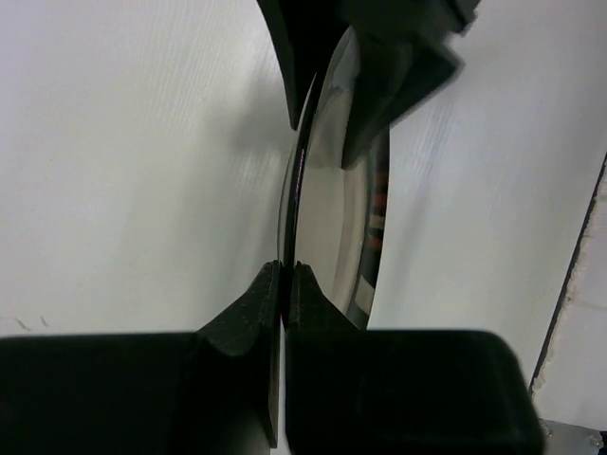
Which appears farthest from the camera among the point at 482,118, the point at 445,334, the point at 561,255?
the point at 561,255

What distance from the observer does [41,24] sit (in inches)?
11.44

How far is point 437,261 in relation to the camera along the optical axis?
35.2 cm

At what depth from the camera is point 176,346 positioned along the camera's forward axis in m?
0.039

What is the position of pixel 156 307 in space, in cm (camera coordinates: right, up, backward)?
(-13.0, -6.9, -32.1)

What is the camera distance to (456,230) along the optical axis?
1.153 ft

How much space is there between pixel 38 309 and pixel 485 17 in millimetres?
469

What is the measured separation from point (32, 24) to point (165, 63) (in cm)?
10.3

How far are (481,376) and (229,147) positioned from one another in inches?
12.17

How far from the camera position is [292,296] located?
0.109 m

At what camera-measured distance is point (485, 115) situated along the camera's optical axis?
1.134 feet

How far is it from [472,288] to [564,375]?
5.49 inches

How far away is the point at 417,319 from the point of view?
1.162ft

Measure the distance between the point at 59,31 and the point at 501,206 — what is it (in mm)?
412

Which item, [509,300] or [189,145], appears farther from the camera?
[509,300]

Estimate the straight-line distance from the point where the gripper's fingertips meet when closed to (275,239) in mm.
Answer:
182

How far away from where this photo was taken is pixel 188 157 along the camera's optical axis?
12.37 inches

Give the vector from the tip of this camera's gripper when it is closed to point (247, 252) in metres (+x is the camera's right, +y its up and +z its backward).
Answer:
(-0.046, -0.003, -0.178)

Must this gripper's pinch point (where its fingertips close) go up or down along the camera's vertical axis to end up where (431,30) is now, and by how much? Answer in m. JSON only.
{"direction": "up", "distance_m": 0.100}

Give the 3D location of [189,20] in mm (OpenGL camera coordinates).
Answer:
(-98, 172, -305)

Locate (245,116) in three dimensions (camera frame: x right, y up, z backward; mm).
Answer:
(-53, 96, -317)

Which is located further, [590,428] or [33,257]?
[590,428]

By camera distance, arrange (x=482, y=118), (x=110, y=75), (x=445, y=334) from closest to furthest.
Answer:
(x=445, y=334), (x=110, y=75), (x=482, y=118)

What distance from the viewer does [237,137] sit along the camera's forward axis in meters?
0.318

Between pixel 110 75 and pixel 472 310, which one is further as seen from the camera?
pixel 472 310

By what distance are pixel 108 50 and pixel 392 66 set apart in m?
0.254

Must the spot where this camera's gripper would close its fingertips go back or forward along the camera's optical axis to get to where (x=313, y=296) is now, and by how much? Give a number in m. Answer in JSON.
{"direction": "back", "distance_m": 0.041}
